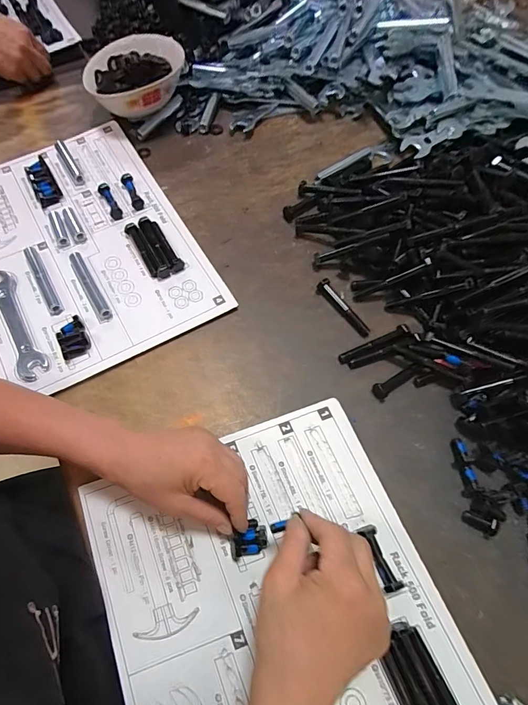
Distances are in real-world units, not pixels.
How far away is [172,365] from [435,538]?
30.5 centimetres

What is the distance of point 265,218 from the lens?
1.750 ft

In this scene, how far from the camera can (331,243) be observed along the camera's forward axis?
505mm

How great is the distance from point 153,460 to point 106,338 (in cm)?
18.6

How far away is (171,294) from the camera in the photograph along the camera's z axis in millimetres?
452

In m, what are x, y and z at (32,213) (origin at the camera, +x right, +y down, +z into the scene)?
(-0.322, -0.187, 0.490)

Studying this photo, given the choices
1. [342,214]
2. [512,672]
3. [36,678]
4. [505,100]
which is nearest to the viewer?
[36,678]

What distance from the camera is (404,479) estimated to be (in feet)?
1.262

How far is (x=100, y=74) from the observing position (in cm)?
58.9

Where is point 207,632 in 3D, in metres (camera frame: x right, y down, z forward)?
(-0.050, 0.241, 0.291)

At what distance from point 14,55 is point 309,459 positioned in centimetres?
71.8

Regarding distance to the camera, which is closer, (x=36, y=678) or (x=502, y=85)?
(x=36, y=678)

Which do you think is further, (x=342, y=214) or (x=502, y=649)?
(x=342, y=214)

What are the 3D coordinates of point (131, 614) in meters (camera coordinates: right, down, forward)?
(-0.117, 0.229, 0.286)

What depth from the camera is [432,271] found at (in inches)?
18.34

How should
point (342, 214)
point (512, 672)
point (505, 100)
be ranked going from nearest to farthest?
point (512, 672)
point (342, 214)
point (505, 100)

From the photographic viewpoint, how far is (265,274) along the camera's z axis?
0.488 m

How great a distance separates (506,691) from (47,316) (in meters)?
0.553

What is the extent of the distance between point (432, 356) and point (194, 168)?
0.405 m

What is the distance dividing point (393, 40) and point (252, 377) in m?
0.540

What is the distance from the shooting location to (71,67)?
66.3 cm

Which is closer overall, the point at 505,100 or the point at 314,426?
the point at 314,426

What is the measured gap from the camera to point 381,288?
476mm
